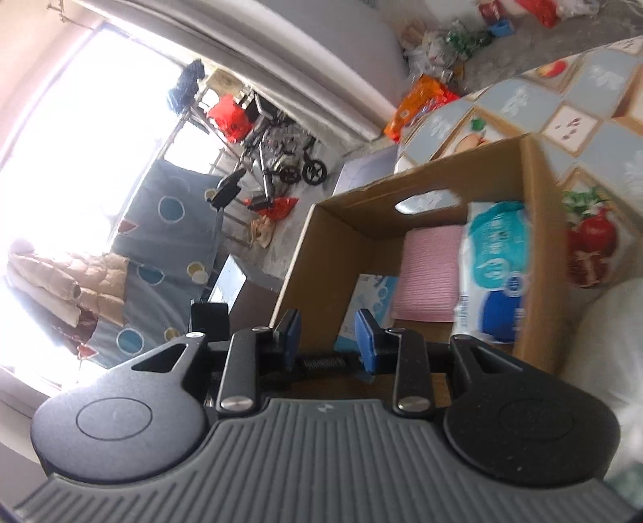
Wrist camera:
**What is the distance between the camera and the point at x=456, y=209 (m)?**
about 0.312 meters

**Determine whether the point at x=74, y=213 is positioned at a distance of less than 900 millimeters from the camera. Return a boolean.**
false

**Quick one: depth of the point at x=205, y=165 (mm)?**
about 2657 millimeters

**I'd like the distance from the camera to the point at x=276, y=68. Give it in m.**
about 1.374 meters

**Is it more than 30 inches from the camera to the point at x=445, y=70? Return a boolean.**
true

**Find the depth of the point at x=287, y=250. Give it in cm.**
about 210.7 centimeters

